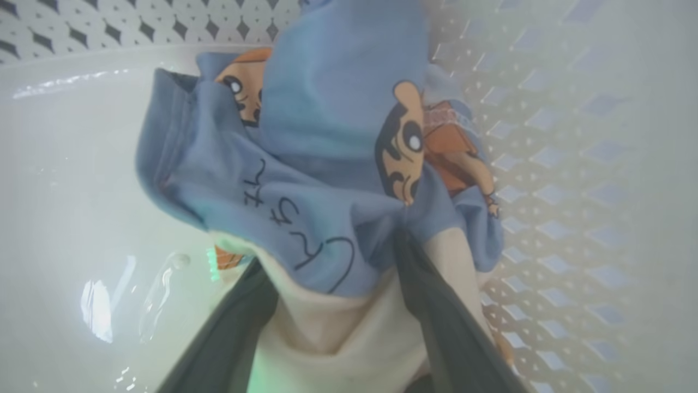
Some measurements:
Question: Where along the depth axis is the point at x=114, y=189, counting from the camera? (Unit: cm) No need to be exact. Reply in plain English.
Answer: Estimated at 12cm.

Question: Where along the depth axis is the point at x=456, y=57, counting from the camera? (Unit: cm) No need to be exact. Reply in plain English.
Answer: Estimated at 17cm.

Question: Where along the depth axis is the point at x=76, y=204, counting from the camera? (Unit: cm) No need to be exact. Reply in plain English.
Answer: Estimated at 11cm.

Question: Where along the depth axis is the point at x=457, y=46, counting from the camera? (Unit: cm) No need to be exact. Reply in plain English.
Answer: Estimated at 17cm.

Question: Where along the depth axis is the point at x=140, y=197, counting from the camera? (Unit: cm) No need to be exact. Reply in plain English.
Answer: Estimated at 12cm.

Question: Where along the depth axis is the point at x=65, y=254, counting from the camera? (Unit: cm) No need to be exact. Reply in plain English.
Answer: Estimated at 11cm.

